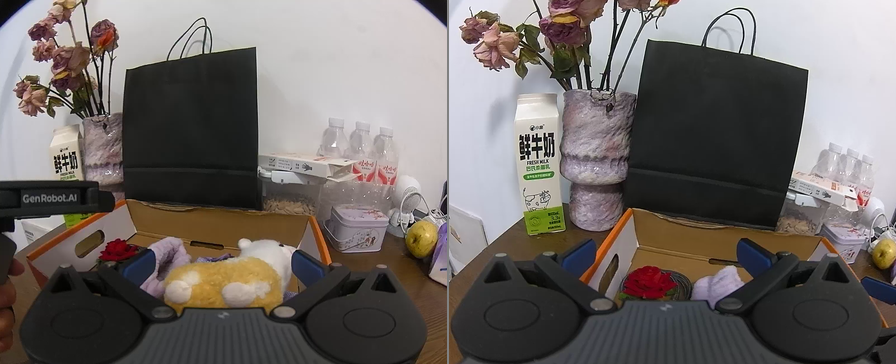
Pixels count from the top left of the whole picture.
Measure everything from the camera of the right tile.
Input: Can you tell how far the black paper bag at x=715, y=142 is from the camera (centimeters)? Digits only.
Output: 31.4
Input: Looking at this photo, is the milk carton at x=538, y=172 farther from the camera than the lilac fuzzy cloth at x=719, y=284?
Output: Yes
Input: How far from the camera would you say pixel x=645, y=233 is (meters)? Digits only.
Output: 0.336
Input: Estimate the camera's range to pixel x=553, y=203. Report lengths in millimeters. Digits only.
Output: 329
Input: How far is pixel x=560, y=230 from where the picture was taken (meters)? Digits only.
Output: 0.350
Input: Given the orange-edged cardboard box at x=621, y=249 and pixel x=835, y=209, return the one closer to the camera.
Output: orange-edged cardboard box at x=621, y=249
